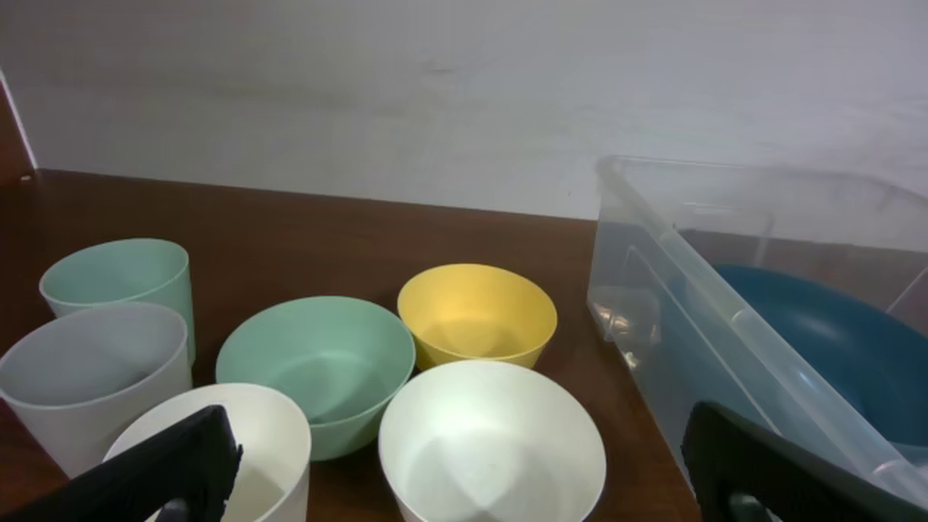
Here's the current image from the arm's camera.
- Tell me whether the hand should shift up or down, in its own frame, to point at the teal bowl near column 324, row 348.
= down
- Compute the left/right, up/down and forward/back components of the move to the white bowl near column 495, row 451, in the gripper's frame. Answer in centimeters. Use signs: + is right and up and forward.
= [1.9, -16.0, 13.8]
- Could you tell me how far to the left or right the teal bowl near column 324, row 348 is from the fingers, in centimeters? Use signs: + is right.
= -10.5
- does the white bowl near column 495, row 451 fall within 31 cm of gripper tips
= yes
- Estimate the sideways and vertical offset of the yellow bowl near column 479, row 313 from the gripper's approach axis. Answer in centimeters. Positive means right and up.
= [1.2, -14.8]
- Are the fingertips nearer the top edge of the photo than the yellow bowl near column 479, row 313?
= no
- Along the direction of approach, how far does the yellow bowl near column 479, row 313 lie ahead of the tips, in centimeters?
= 27.7
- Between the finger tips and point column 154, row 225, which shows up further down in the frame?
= the finger tips
